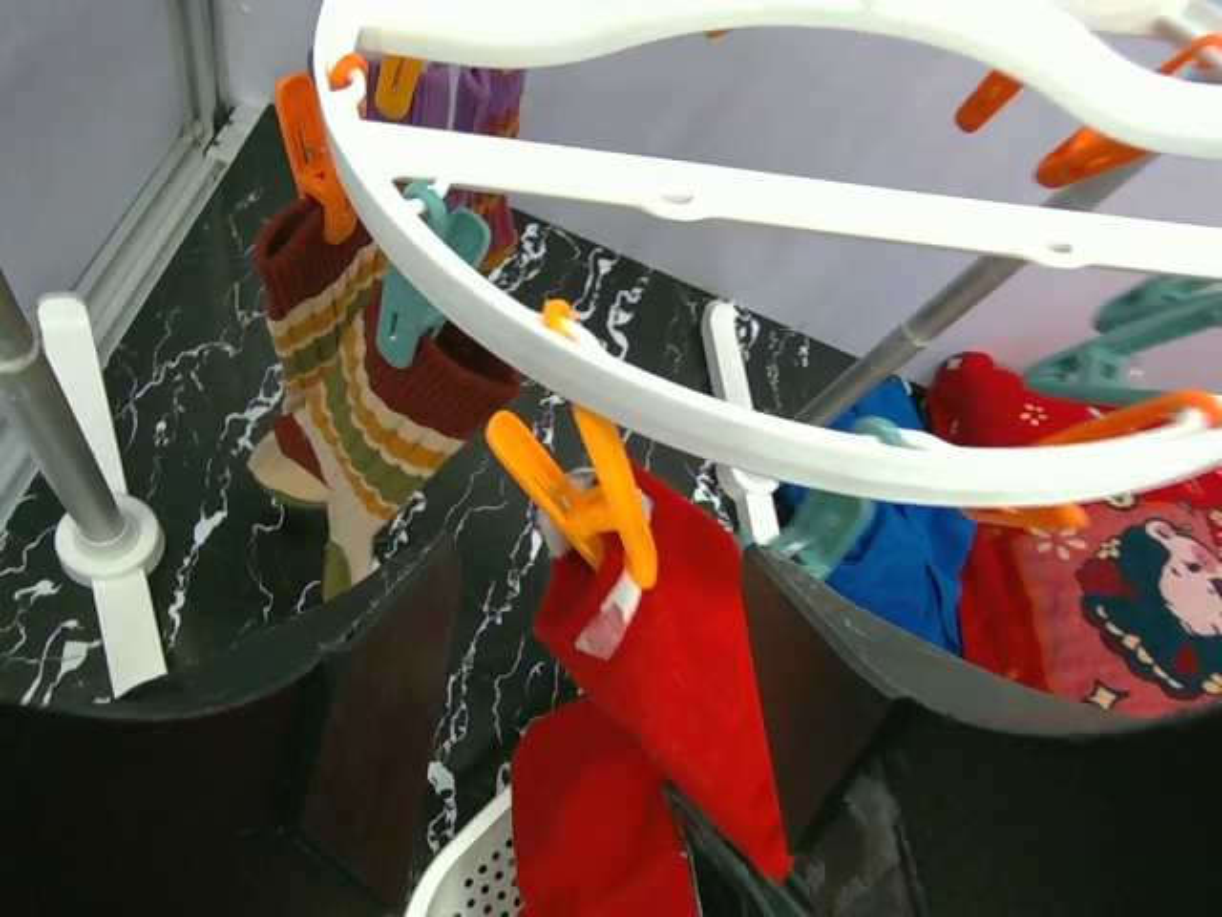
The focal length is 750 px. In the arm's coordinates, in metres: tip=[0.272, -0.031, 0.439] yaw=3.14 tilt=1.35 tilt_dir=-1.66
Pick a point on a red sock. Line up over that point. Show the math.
Red sock: at (600, 851)
Where the gripper would land: (370, 754)
Gap right in the image ≈ 0.057 m
Gap up in the image ≈ -0.054 m
Image right, in the arm's axes = (cos(yaw), sin(yaw)) = (cos(3.14), sin(3.14)) = (-1.000, 0.002)
Image up, in the arm's axes = (-sin(yaw), cos(yaw)) = (-0.002, -1.000)
Move = gap right × image right + gap up × image up = 0.057 × (-1.000, 0.002) + (-0.054) × (-0.002, -1.000) = (-0.057, 0.054) m
Target = tip + move = (0.272, -0.031) + (-0.057, 0.054) = (0.215, 0.023) m
Length of the move = √((-0.057)² + 0.054²) = 0.079 m
Lined up already (within 0.02 m)? 0.079 ≥ 0.02, so no
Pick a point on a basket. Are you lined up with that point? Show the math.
Basket: at (468, 879)
Where the gripper would land: (370, 754)
Gap right in the image ≈ 0.076 m
Gap up in the image ≈ -0.076 m
Image right, in the arm's axes = (cos(yaw), sin(yaw)) = (cos(3.14), sin(3.14)) = (-1.000, 0.002)
Image up, in the arm's axes = (-sin(yaw), cos(yaw)) = (-0.002, -1.000)
Move = gap right × image right + gap up × image up = 0.076 × (-1.000, 0.002) + (-0.076) × (-0.002, -1.000) = (-0.076, 0.076) m
Target = tip + move = (0.272, -0.031) + (-0.076, 0.076) = (0.196, 0.045) m
Length of the move = √((-0.076)² + 0.076²) = 0.107 m
Lined up (within 0.02 m)? 0.107 ≥ 0.02, so no
